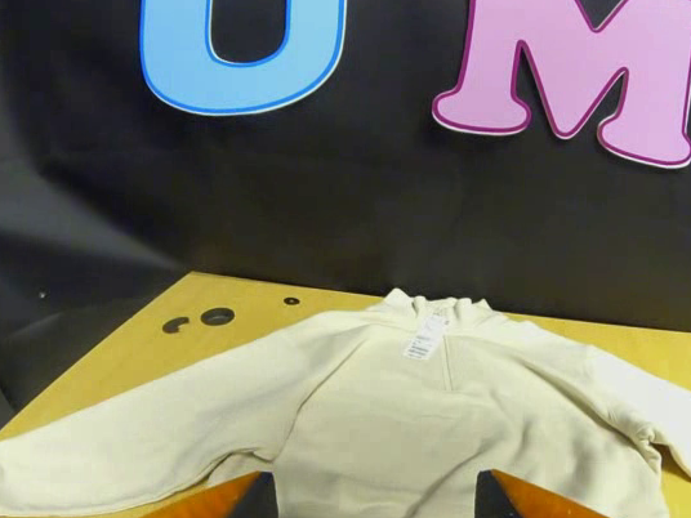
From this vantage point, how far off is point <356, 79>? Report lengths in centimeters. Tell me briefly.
45.8 cm from the camera.
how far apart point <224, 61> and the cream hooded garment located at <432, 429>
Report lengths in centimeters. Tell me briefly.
They're about 56.8 cm apart.
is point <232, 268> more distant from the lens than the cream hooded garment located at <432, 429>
Yes
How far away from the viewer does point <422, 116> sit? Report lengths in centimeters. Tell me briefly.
46.9 cm or so.
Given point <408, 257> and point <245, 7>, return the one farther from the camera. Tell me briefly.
Point <408, 257> is the more distant one.
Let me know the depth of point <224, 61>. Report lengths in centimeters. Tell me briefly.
46.5 cm.
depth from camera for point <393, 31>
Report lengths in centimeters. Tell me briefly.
Depth: 41.5 cm.
